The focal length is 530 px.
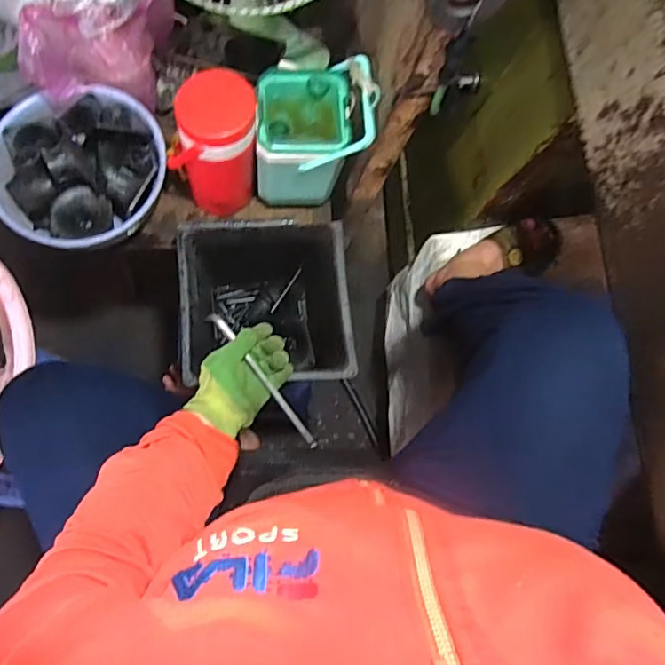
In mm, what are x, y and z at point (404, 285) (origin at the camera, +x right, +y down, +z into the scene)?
(125, -92, 1082)

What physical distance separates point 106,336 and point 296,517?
1.009 meters

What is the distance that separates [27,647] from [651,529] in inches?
22.30

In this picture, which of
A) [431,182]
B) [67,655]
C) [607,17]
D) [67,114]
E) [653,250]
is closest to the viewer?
[67,655]

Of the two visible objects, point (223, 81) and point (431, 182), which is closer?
point (223, 81)

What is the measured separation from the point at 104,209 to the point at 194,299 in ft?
0.643

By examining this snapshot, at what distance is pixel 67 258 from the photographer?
106.5 centimetres

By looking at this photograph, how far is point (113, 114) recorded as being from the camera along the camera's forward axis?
77.1 cm

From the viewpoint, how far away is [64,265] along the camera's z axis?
106.5cm

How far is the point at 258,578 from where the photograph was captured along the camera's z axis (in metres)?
0.255

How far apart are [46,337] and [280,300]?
0.597 meters

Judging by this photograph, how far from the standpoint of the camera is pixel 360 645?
0.724 feet

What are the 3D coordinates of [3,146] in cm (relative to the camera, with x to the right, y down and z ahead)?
(-50.4, -28.4, 73.8)

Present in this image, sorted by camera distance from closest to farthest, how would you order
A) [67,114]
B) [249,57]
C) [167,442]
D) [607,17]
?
[167,442]
[607,17]
[67,114]
[249,57]

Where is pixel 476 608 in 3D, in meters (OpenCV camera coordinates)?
(0.061, 0.124, 0.252)

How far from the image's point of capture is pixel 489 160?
911 millimetres

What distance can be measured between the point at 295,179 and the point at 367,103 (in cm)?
14.9

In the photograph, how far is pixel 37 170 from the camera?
72.2 centimetres

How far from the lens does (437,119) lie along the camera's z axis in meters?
1.071

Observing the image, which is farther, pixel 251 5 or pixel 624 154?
pixel 251 5

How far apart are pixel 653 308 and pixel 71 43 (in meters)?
0.808

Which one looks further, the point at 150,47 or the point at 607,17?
the point at 150,47

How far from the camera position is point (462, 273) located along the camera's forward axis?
868 mm
